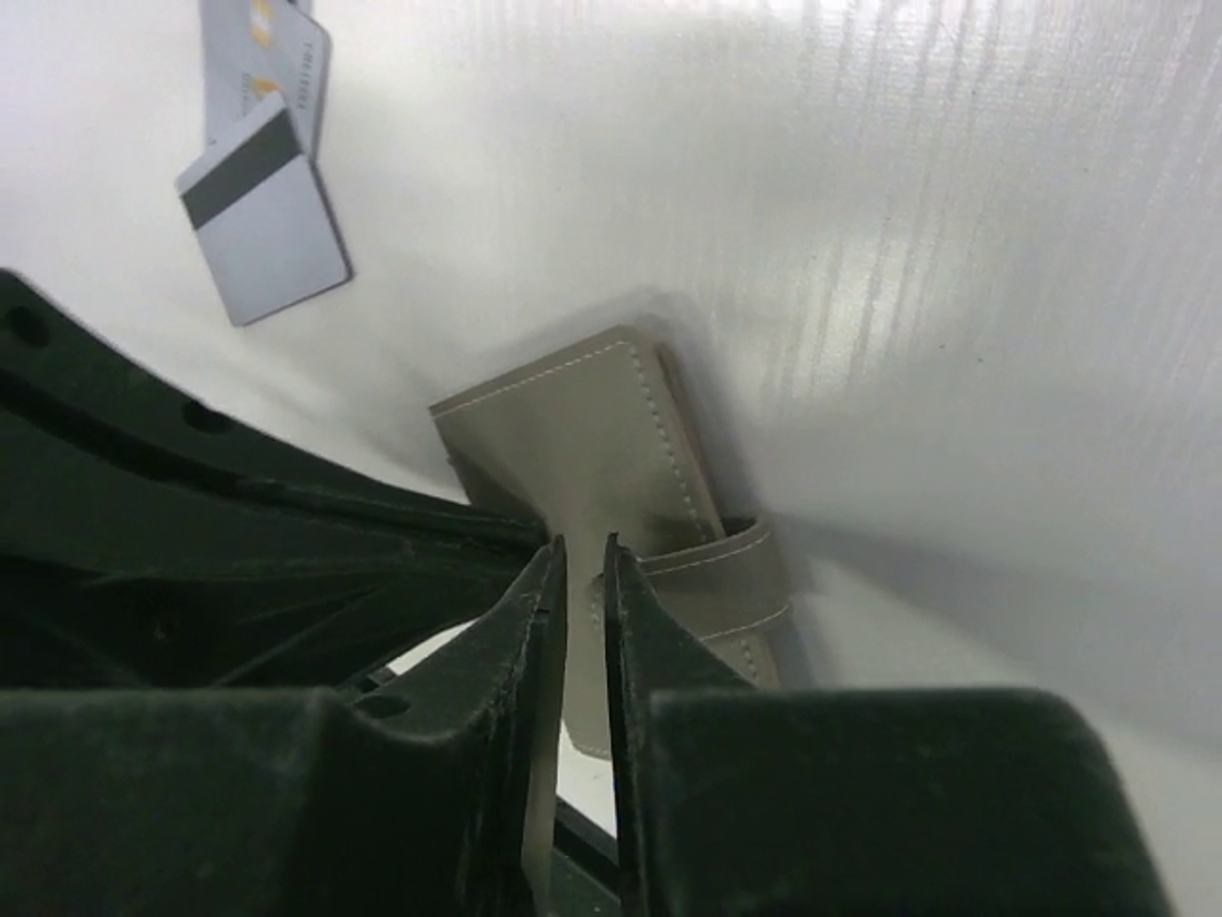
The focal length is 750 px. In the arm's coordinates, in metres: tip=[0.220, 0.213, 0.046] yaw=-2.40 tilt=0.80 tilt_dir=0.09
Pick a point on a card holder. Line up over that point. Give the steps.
Card holder: at (579, 440)
Spot straight below the gripper: (638, 528)
Error right in the image ≈ -0.016 m
Error up in the image ≈ 0.017 m
Image right, in the arm's axes = (cos(yaw), sin(yaw)) = (cos(-2.40), sin(-2.40)) = (-0.737, -0.675)
Image up, in the arm's axes = (-sin(yaw), cos(yaw)) = (0.675, -0.737)
Move = error right · image right + error up · image up = -0.016 · (-0.737, -0.675) + 0.017 · (0.675, -0.737) = (0.023, -0.002) m
New position = tip + move = (0.220, 0.213) + (0.023, -0.002) = (0.243, 0.211) m
Length of the move = √(0.023² + (-0.002)²) = 0.023 m
Already lined up (within 0.02 m)? 0.023 ≥ 0.02, so no
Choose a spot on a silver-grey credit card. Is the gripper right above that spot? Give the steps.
Silver-grey credit card: at (264, 48)
Spot straight below the gripper: (638, 528)
Error right in the image ≈ -0.136 m
Error up in the image ≈ 0.100 m
Image right, in the arm's axes = (cos(yaw), sin(yaw)) = (cos(-2.40), sin(-2.40)) = (-0.737, -0.675)
Image up, in the arm's axes = (-sin(yaw), cos(yaw)) = (0.675, -0.737)
Move = error right · image right + error up · image up = -0.136 · (-0.737, -0.675) + 0.100 · (0.675, -0.737) = (0.168, 0.018) m
New position = tip + move = (0.220, 0.213) + (0.168, 0.018) = (0.388, 0.231) m
Length of the move = √(0.168² + 0.018²) = 0.169 m
Lined up (within 0.02 m)? 0.169 ≥ 0.02, so no
